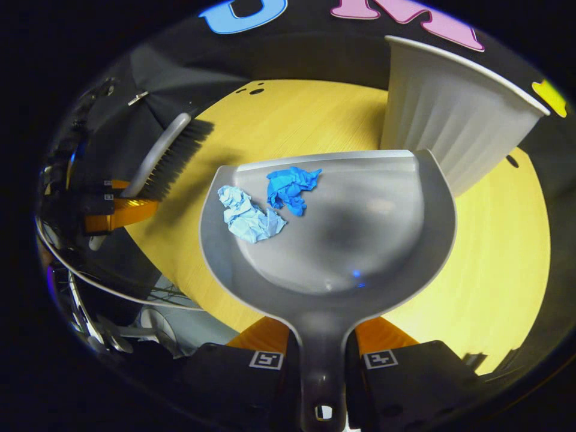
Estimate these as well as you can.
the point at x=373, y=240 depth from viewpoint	140 mm
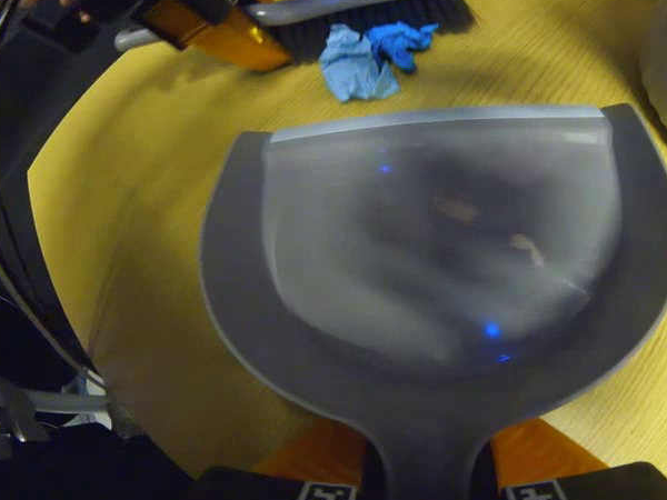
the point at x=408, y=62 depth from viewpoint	192 mm
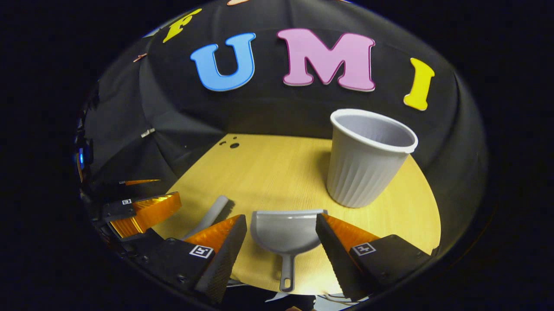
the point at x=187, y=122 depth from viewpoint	735 mm
